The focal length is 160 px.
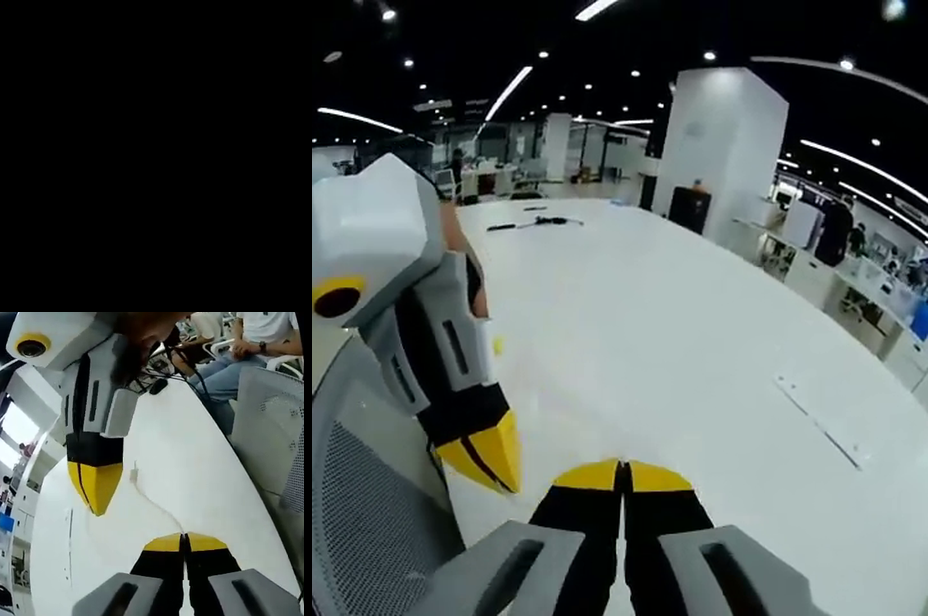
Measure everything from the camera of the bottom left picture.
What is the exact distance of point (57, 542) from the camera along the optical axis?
53.4cm

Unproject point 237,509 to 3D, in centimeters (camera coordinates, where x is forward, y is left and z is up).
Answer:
(24.2, -14.3, -8.0)

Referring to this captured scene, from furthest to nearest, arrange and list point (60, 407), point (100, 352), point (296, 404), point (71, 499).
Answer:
point (60, 407), point (71, 499), point (296, 404), point (100, 352)

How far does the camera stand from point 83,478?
0.112 m

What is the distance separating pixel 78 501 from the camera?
1.864 feet

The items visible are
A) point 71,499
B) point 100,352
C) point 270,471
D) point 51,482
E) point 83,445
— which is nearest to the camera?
point 100,352

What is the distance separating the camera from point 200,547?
8.5cm

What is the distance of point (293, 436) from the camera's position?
15.4 cm

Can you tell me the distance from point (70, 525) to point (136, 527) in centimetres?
33.7

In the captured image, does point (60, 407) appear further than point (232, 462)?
Yes

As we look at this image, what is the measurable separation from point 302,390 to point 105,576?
519 millimetres

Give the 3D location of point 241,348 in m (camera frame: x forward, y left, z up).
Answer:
(0.598, -0.441, 0.616)

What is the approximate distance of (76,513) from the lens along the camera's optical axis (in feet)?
1.755

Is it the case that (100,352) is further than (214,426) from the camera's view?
No

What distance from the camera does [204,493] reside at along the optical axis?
0.973 feet

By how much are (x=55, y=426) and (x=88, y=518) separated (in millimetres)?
3822

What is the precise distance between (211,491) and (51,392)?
4730 millimetres

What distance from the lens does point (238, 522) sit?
229 millimetres

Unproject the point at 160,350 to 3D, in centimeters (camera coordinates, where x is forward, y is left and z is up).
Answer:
(59.7, -1.7, 50.6)

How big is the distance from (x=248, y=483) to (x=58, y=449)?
340.7cm

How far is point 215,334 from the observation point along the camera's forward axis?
118.5 centimetres

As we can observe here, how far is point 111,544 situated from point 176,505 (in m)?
0.201

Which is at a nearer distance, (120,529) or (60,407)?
(120,529)
